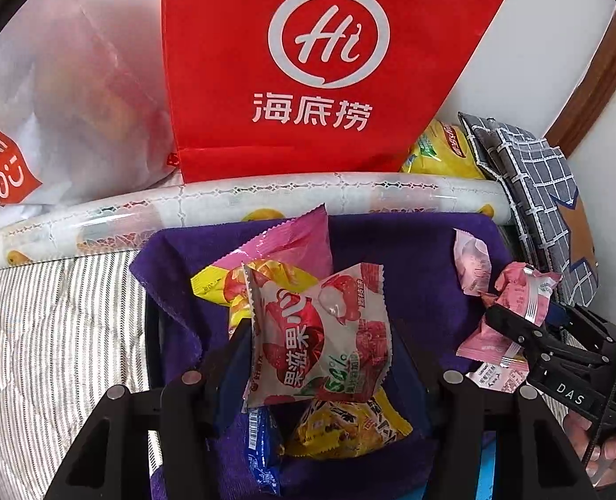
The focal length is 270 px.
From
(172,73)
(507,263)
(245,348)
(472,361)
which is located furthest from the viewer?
(507,263)

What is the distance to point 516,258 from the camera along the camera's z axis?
0.29 m

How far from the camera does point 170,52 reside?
127 millimetres

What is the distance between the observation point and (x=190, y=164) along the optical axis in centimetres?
21.8

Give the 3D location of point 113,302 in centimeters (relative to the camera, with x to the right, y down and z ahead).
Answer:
(-15.8, 4.1, 17.5)

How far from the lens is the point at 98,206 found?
16.1 centimetres

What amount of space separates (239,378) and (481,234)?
276 millimetres

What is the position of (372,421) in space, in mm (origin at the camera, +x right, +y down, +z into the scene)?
(38, 102, 136)

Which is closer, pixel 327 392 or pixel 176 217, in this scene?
pixel 327 392

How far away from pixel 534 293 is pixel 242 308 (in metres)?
0.21

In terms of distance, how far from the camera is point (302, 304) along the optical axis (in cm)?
10.6

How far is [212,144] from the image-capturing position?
0.679 feet

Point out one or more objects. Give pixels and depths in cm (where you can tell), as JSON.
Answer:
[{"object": "lychee jelly pack", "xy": [321, 337], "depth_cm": 10.1}, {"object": "striped bed", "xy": [51, 337]}]

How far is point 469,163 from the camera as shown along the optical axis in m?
0.31

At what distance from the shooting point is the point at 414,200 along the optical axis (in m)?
0.23

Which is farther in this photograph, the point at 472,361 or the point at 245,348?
the point at 472,361

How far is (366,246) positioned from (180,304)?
0.512ft

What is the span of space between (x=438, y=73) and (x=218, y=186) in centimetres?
19.5
